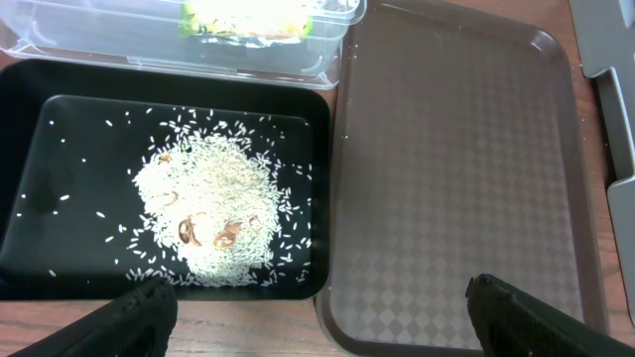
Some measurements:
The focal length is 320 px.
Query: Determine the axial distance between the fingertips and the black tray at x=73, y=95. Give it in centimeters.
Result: 22.8
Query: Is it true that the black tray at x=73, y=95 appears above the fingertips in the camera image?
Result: yes
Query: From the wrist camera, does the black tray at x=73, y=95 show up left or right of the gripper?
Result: left
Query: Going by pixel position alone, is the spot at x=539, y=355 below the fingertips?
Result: yes
